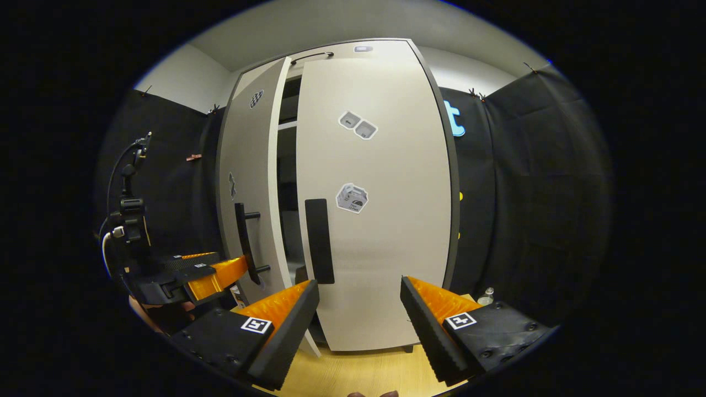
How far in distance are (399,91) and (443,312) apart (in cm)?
37.6

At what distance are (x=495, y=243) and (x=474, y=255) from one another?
6.68 inches

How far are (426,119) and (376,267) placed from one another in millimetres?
322

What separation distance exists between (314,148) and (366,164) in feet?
0.32

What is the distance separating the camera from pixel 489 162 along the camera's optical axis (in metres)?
0.86

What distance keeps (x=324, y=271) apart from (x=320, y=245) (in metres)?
0.06

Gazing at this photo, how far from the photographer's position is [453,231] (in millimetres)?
284

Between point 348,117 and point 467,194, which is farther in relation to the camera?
point 467,194

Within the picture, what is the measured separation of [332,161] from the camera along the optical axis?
0.953 feet

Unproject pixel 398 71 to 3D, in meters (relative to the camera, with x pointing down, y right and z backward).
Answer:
(-0.312, 0.093, -0.265)

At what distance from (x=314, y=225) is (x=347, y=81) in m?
0.33

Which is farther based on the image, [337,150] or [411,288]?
[337,150]

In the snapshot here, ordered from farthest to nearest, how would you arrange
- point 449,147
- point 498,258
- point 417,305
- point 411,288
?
point 498,258, point 449,147, point 411,288, point 417,305

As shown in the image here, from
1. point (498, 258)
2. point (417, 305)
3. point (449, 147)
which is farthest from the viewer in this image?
point (498, 258)

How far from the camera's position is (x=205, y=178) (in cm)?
74.6

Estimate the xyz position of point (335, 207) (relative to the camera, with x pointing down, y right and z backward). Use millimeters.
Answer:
(8, -32, -296)

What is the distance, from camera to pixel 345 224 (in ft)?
0.98

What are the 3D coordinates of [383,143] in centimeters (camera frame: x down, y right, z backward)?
(-11.6, 4.9, -28.3)

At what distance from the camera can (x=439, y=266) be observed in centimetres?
29.0

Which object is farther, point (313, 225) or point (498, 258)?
point (498, 258)

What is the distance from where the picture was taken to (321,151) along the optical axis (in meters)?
0.29

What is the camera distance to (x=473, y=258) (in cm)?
91.0

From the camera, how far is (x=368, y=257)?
0.983 feet
